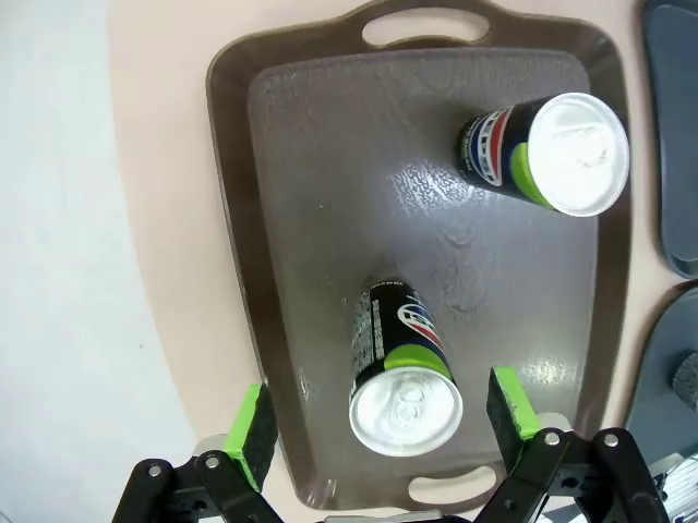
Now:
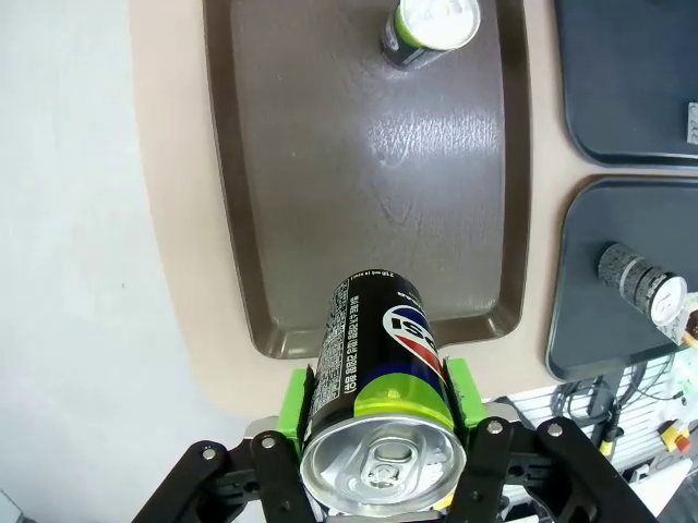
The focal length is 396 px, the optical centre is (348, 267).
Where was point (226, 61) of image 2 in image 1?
[246, 179]
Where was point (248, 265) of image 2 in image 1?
[291, 424]
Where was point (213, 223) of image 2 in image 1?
[245, 375]
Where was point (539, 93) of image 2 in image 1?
[635, 200]
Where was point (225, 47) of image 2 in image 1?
[243, 158]
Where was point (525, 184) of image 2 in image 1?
[616, 317]
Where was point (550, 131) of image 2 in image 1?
[643, 244]
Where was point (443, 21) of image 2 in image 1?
[583, 167]
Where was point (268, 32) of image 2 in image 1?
[302, 135]
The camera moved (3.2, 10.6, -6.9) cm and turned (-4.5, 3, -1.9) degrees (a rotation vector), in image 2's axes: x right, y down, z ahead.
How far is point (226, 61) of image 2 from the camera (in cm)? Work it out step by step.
Match in image 1: (246, 179)
Lens distortion: too large to triangulate
Depth ≈ 31.3 cm
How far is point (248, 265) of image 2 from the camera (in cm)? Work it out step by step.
Match in image 1: (291, 424)
Lens distortion: too large to triangulate
Depth ≈ 38.1 cm
